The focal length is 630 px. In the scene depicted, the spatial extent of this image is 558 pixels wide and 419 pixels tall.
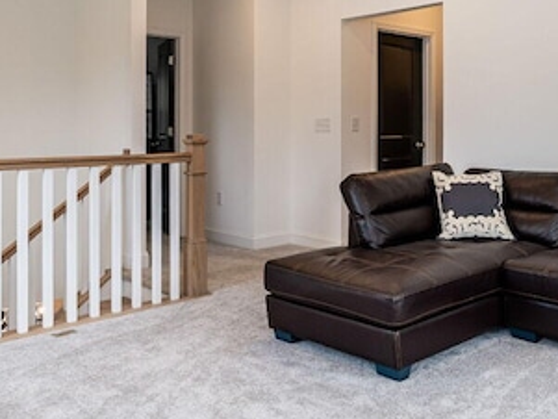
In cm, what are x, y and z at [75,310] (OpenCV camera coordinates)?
(-111, 54, 398)

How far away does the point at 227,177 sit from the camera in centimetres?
624

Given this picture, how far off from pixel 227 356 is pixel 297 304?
1.32ft

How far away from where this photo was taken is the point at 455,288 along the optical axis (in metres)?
2.96

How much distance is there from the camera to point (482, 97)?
433cm

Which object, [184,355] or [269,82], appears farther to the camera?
[269,82]

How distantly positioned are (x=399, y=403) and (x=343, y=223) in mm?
3126

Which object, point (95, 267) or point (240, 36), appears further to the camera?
point (240, 36)

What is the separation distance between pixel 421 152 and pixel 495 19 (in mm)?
2265

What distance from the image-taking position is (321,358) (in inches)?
125

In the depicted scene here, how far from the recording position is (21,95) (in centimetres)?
595

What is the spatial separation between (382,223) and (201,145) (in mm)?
1375

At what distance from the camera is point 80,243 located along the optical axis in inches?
232

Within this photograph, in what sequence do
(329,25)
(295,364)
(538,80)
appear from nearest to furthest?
(295,364) < (538,80) < (329,25)

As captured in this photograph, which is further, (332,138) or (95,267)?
(332,138)

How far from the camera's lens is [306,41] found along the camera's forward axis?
18.9 ft

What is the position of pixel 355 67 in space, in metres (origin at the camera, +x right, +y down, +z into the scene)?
(0.67, -1.26, 5.50)

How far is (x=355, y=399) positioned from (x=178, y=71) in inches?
182

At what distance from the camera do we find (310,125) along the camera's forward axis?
5812mm

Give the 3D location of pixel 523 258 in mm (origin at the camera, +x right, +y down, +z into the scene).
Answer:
(1267, 260, 3182)

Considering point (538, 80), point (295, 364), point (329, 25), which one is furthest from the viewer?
point (329, 25)

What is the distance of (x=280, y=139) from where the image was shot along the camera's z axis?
5971 millimetres

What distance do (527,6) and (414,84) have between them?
219cm
